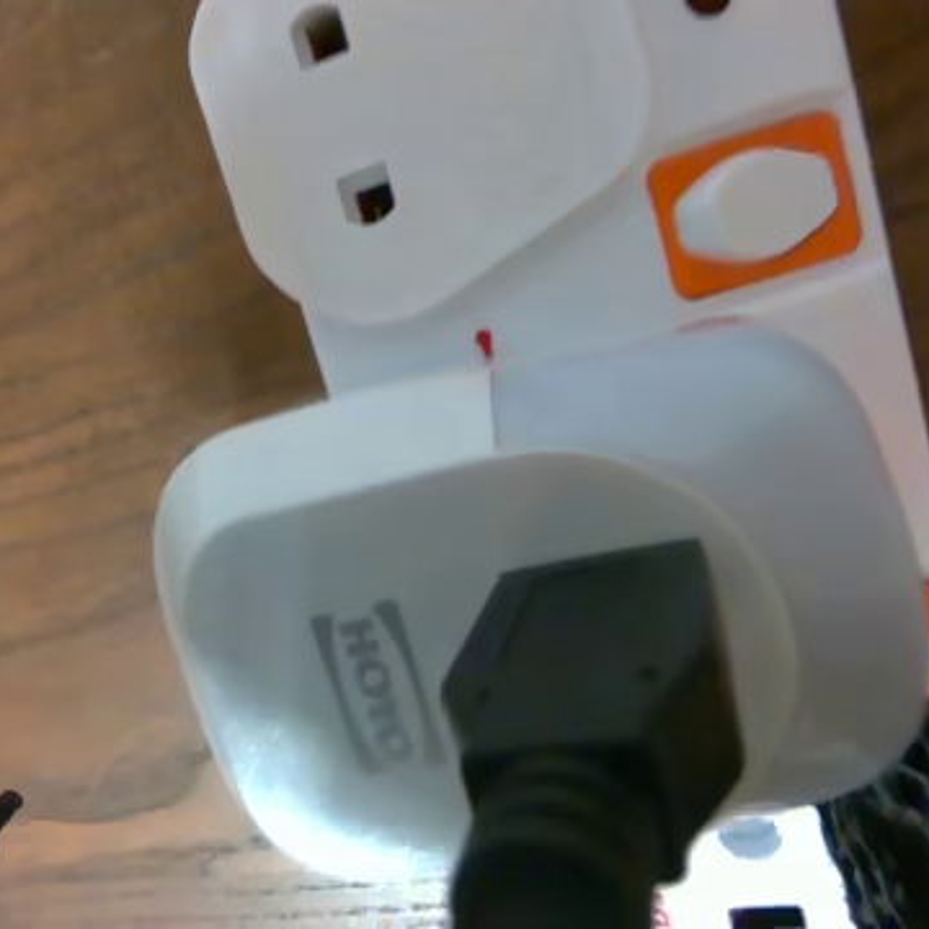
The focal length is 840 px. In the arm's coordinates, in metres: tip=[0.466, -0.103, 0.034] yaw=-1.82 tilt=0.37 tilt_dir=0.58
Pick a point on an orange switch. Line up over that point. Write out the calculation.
Orange switch: at (762, 210)
Going straight down, the gripper lands at: (351, 768)
Offset right in the picture ≈ 0.040 m
Offset up in the picture ≈ 0.062 m
Picture right, in the arm's axes = (cos(yaw), sin(yaw)) = (cos(-1.82), sin(-1.82)) = (-0.247, -0.969)
Picture up, in the arm's axes = (-sin(yaw), cos(yaw)) = (0.969, -0.247)
Move = offset right × picture right + offset up × picture up = 0.040 × (-0.247, -0.969) + 0.062 × (0.969, -0.247) = (0.050, -0.054) m
Target = tip + move = (0.466, -0.103) + (0.050, -0.054) = (0.516, -0.157) m
Distance to move = √(0.050² + (-0.054)²) = 0.074 m
Lined up already (within 0.02 m)? 0.074 ≥ 0.02, so no
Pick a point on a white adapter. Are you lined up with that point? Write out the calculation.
White adapter: at (310, 581)
Going straight down, the gripper lands at: (351, 768)
Offset right in the picture ≈ 0.000 m
Offset up in the picture ≈ 0.028 m
Picture right, in the arm's axes = (cos(yaw), sin(yaw)) = (cos(-1.82), sin(-1.82)) = (-0.247, -0.969)
Picture up, in the arm's axes = (-sin(yaw), cos(yaw)) = (0.969, -0.247)
Move = offset right × picture right + offset up × picture up = 0.000 × (-0.247, -0.969) + 0.028 × (0.969, -0.247) = (0.027, -0.007) m
Target = tip + move = (0.466, -0.103) + (0.027, -0.007) = (0.493, -0.110) m
Distance to move = √(0.027² + (-0.007)²) = 0.028 m
Lined up (within 0.02 m)? 0.028 ≥ 0.02, so no
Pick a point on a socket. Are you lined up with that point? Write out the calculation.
Socket: at (749, 104)
Going straight down, the gripper lands at: (351, 768)
Offset right in the picture ≈ 0.038 m
Offset up in the picture ≈ 0.073 m
Picture right, in the arm's axes = (cos(yaw), sin(yaw)) = (cos(-1.82), sin(-1.82)) = (-0.247, -0.969)
Picture up, in the arm's axes = (-sin(yaw), cos(yaw)) = (0.969, -0.247)
Move = offset right × picture right + offset up × picture up = 0.038 × (-0.247, -0.969) + 0.073 × (0.969, -0.247) = (0.061, -0.055) m
Target = tip + move = (0.466, -0.103) + (0.061, -0.055) = (0.527, -0.158) m
Distance to move = √(0.061² + (-0.055)²) = 0.082 m
Lined up (within 0.02 m)? 0.082 ≥ 0.02, so no
